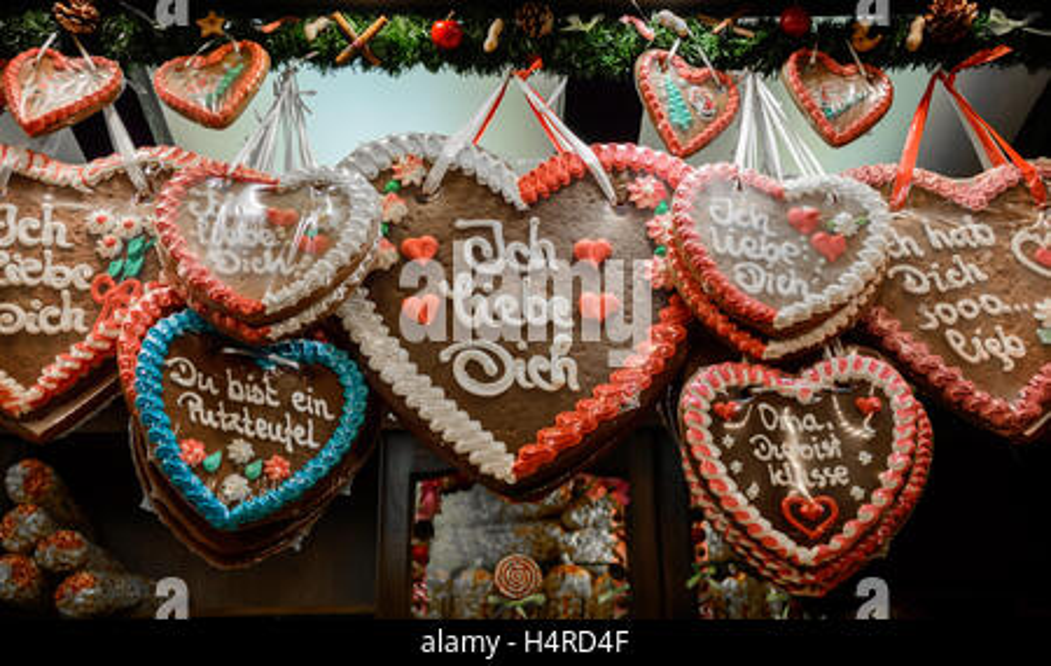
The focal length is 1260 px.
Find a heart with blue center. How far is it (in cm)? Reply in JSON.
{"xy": [244, 419], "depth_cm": 100.5}
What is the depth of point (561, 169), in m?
1.089
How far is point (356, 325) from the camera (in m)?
1.033
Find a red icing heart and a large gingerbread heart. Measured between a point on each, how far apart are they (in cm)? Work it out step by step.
Red icing heart: pixel (213, 82), depth ≈ 108.0 cm
Large gingerbread heart: pixel (519, 309), depth ≈ 103.9 cm
Offset across the image ≈ 32.7 cm
Depth offset = 108.0 − 103.9 = 4.1 cm
Distance = √(offset across the image² + depth offset²) = √(32.7² + 4.1²) = 33.0 cm
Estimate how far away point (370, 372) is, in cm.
102.5
